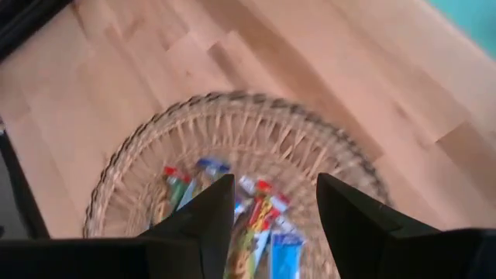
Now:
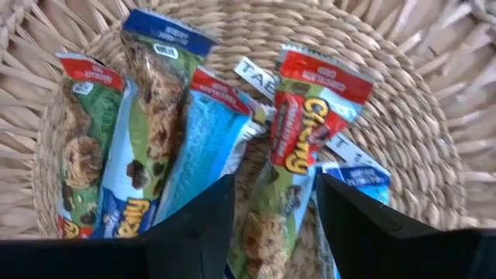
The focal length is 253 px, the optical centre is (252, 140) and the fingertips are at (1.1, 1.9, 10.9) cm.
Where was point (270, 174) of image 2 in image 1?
[245, 231]
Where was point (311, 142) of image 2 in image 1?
[265, 218]
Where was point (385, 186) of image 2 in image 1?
[301, 246]
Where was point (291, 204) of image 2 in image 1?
[253, 247]
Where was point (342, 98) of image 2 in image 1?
[280, 201]
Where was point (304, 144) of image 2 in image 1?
[260, 219]
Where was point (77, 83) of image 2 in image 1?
[169, 177]
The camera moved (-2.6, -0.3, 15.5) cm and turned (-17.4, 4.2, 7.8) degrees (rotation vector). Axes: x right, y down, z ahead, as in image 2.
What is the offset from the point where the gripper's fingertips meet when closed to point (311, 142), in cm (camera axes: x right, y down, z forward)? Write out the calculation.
Match in image 1: (265, 218)
Lens distortion: small
With the camera's turn undone = (265, 218) rotated by (17.4, -4.2, -7.8) degrees = (251, 138)
Shift in x = 251 - 311 = -60 px
Pixels from centre = 251 - 252 = -1 px
Depth = (focal length × move right - pixels from centre × move ahead) / shift = (253 × (-2.6) - (-1) × 15.5) / (-60) = (-657.8 - (-15.5)) / (-60) = -642.3 / (-60) = 10.7 cm
Right of the camera = (x - centre x) × depth / focal length = (311 - 252) × 10.7 / 253 = 2.5 cm
Down from the camera = (y - centre y) × depth / focal length = (142 - 140) × 10.7 / 253 = 0.1 cm
From the fingertips = (right, down, depth) - fingertips = (2.5, 0.1, 10.7) - (1.1, 1.9, 10.9) = (1.4, -1.8, -0.2) cm
Between the fingers? maybe
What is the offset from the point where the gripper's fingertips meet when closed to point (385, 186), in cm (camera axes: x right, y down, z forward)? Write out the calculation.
Match in image 1: (301, 246)
Lens distortion: small
With the camera's turn undone = (301, 246) rotated by (17.4, -4.2, -7.8) degrees = (287, 157)
Shift in x = 287 - 385 = -98 px
Pixels from centre = 287 - 252 = 35 px
Depth = (focal length × move right - pixels from centre × move ahead) / shift = (253 × (-2.6) - 35 × 15.5) / (-98) = (-657.8 - 542.5) / (-98) = -1200.3 / (-98) = 12.2 cm
Right of the camera = (x - centre x) × depth / focal length = (385 - 252) × 12.2 / 253 = 6.4 cm
Down from the camera = (y - centre y) × depth / focal length = (186 - 140) × 12.2 / 253 = 2.2 cm
From the fingertips = (right, down, depth) - fingertips = (6.4, 2.2, 12.2) - (1.1, 1.9, 10.9) = (5.3, 0.3, 1.3) cm
Between the fingers? no
